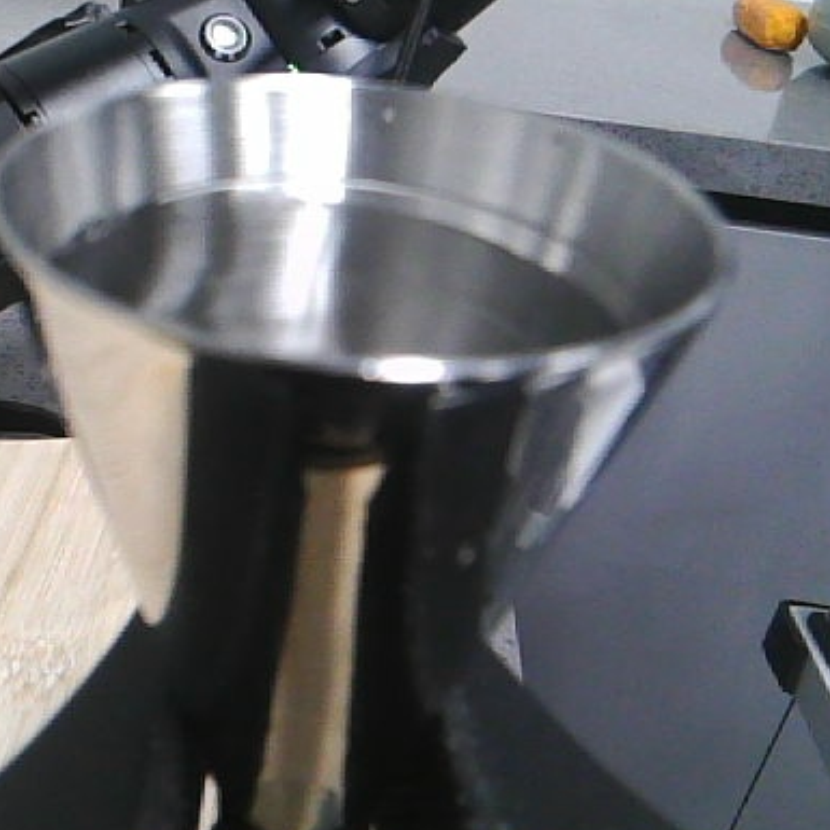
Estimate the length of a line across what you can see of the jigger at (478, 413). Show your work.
True size ≈ 4.1 cm
Edge pixels: (116, 538), (681, 344)
Apparent size = √((681 − 116)² + (538 − 344)²) = 597 px
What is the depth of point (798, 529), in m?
0.805
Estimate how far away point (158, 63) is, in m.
0.269
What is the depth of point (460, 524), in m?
0.065
